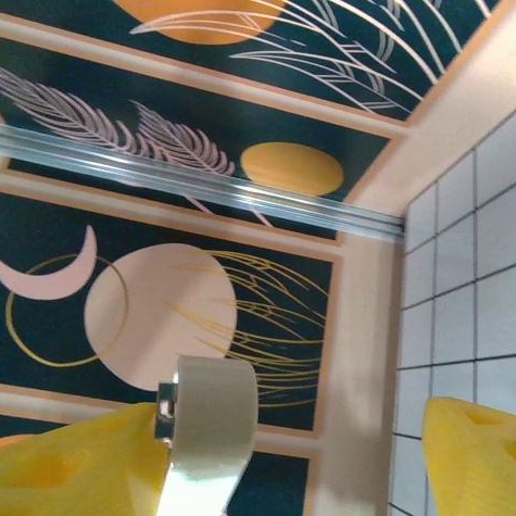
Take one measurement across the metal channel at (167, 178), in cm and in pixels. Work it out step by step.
Physical size ≈ 4.8 cm
Edge pixels: (165, 191), (171, 166)
Apparent size = √((171 - 165)² + (191 - 166)²) = 26 px
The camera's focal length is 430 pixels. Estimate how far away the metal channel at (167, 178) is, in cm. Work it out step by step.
Distance from the camera = focal length · physical size / apparent size = 430 · 4.8 / 26 = 79.4 cm
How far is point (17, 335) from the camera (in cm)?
68.0
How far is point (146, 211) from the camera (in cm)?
78.4
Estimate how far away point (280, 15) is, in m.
0.457
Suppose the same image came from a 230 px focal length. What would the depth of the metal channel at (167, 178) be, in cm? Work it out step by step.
Distance from the camera = focal length · physical size / apparent size = 230 · 4.8 / 26 = 42.5 cm
